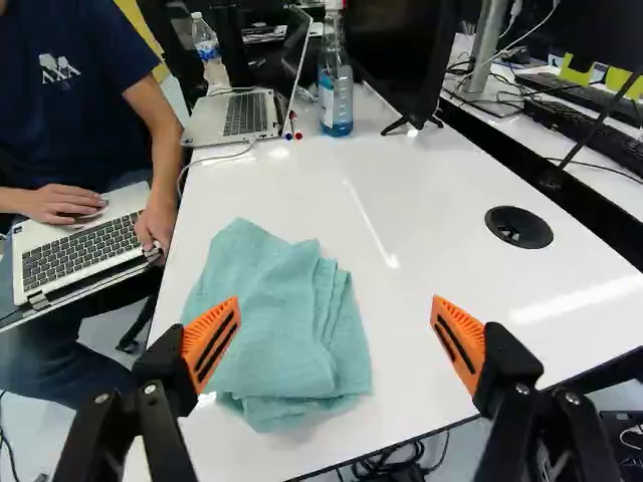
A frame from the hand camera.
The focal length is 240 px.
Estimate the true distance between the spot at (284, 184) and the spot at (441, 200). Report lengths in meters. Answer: 0.269
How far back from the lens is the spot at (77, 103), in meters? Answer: 0.507
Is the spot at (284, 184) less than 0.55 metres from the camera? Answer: Yes
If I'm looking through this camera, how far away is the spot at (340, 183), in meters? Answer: 0.431
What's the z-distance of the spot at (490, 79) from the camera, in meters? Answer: 0.746
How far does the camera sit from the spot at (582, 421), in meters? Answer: 0.086
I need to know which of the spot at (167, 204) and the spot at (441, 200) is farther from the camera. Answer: spot at (167, 204)
